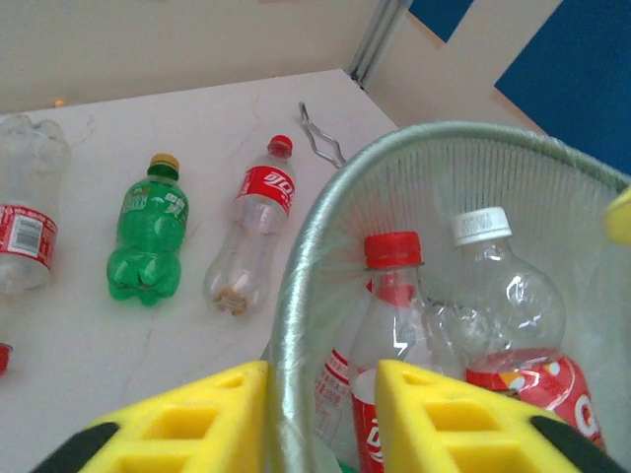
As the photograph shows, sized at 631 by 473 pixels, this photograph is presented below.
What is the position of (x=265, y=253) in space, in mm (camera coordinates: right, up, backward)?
(-50, -18, -389)

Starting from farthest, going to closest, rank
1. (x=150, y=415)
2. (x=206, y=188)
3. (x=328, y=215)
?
(x=206, y=188) → (x=328, y=215) → (x=150, y=415)

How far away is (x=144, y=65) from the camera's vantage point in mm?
504

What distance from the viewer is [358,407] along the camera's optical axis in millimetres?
197

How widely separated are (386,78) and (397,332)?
66.6 cm

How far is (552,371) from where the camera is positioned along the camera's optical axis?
0.622 feet

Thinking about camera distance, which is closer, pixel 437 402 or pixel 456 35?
pixel 437 402

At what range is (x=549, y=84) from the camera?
21.91 inches

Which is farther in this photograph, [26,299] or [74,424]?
[26,299]

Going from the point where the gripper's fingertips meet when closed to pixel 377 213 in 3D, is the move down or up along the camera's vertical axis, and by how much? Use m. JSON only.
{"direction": "up", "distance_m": 0.046}

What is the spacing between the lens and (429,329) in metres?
0.203

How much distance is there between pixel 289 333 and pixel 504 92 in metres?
0.646

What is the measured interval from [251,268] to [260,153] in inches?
8.56

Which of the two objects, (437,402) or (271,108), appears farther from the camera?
(271,108)

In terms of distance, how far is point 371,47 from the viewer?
729 mm

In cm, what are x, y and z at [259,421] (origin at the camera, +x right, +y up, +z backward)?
(-1.1, -3.7, -7.7)

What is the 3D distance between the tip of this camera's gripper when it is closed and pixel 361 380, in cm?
11.3

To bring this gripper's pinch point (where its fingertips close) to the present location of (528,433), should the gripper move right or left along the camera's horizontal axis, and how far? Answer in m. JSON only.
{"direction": "right", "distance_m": 0.031}

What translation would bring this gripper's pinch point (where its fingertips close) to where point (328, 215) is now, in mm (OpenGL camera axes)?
(2, 41, -28)

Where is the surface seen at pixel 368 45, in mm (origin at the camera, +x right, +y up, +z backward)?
(99, 360, -730)

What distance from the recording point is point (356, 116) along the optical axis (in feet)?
2.155

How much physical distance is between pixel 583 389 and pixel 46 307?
0.388m

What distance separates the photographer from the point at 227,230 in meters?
0.438

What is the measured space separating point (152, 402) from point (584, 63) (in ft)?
2.142

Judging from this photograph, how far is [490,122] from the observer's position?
63.6 centimetres

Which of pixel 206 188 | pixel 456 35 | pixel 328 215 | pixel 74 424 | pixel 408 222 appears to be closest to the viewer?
pixel 328 215

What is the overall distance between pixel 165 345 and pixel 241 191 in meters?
0.170
